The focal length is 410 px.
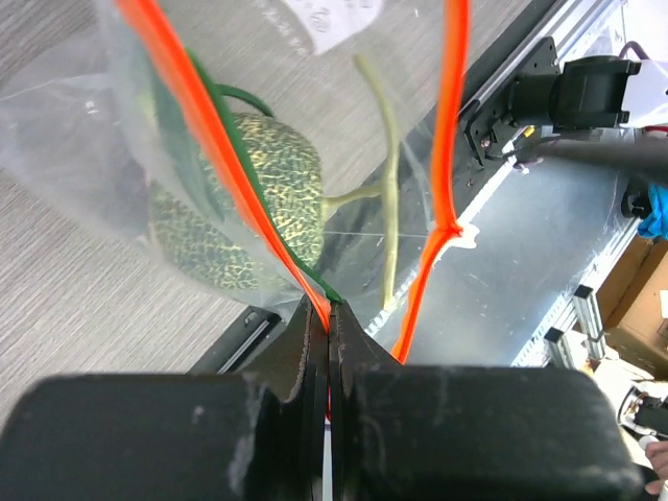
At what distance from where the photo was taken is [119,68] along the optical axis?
293 millimetres

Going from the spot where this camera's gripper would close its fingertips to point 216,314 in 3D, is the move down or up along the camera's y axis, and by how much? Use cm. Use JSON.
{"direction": "down", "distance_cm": 4.1}

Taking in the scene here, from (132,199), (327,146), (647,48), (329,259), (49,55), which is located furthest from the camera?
(647,48)

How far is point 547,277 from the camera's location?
2.437ft

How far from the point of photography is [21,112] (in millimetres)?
270

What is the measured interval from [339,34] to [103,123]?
225mm

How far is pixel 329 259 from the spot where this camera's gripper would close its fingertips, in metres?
0.304

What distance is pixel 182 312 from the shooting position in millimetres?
370

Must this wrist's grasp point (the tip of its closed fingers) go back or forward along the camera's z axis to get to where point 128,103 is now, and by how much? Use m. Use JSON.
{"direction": "forward", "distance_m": 0.150}

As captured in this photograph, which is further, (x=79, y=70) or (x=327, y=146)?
(x=327, y=146)

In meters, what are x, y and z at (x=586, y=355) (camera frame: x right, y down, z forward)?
(0.563, 0.230, 0.911)

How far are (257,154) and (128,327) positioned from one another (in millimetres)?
213

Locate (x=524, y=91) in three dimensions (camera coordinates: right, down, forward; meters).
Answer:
(0.238, -0.203, 0.511)

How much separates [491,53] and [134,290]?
49.4cm

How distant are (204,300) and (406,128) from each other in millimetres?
285

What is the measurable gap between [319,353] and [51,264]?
294 mm

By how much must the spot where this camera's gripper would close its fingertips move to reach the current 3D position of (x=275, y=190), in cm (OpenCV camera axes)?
(-3.0, -5.3, 7.9)

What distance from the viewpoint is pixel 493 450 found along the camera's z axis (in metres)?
0.030

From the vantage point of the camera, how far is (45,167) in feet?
0.934

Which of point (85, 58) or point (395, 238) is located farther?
point (395, 238)

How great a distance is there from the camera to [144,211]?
32.1 cm

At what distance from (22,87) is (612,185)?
918 millimetres

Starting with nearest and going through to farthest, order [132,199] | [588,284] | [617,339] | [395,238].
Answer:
1. [132,199]
2. [395,238]
3. [588,284]
4. [617,339]

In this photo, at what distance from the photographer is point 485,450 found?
0.100ft

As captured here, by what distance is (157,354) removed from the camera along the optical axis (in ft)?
1.202

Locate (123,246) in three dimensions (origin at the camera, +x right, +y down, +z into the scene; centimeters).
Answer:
(-17.0, -0.5, 32.7)

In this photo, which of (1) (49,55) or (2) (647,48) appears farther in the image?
(2) (647,48)
